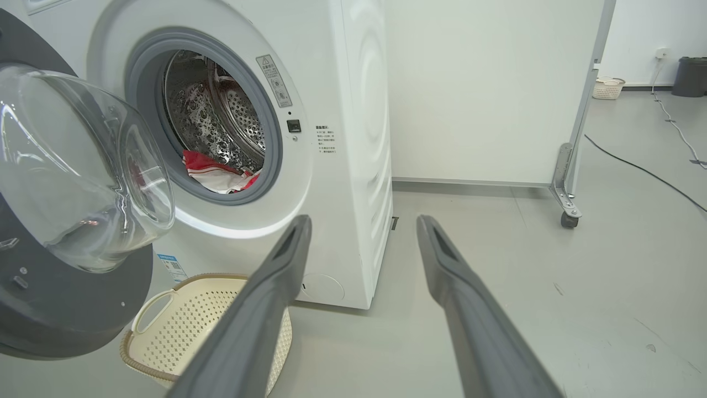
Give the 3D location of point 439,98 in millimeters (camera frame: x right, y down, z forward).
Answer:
(274, -303, 841)

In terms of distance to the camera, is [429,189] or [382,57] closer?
[382,57]

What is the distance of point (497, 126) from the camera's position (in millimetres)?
837

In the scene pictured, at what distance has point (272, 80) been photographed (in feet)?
1.29

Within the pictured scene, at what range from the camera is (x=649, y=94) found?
186.3cm

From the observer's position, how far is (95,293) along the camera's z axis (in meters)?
0.30

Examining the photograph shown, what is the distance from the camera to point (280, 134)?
43.6cm

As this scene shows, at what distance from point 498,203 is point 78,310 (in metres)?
1.03

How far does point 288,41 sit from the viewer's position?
34.8 centimetres

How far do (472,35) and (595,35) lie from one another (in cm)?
30.1

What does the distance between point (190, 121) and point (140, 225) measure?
0.31m

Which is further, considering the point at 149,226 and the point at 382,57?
the point at 382,57

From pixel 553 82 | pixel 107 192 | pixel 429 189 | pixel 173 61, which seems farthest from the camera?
pixel 429 189

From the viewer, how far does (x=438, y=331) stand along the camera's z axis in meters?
0.55

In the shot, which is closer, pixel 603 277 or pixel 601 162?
pixel 603 277

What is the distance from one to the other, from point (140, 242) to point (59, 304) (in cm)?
10.8

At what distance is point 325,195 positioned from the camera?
18.04 inches

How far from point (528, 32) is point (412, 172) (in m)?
0.52

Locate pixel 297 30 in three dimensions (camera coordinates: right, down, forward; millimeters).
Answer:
(-66, -208, 340)

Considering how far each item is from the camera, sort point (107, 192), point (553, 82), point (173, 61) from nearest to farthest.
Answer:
point (107, 192) < point (173, 61) < point (553, 82)

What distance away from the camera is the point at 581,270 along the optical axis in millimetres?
646

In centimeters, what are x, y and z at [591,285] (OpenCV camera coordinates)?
(55.1, 20.2, 60.5)

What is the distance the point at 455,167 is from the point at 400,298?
20.47 inches
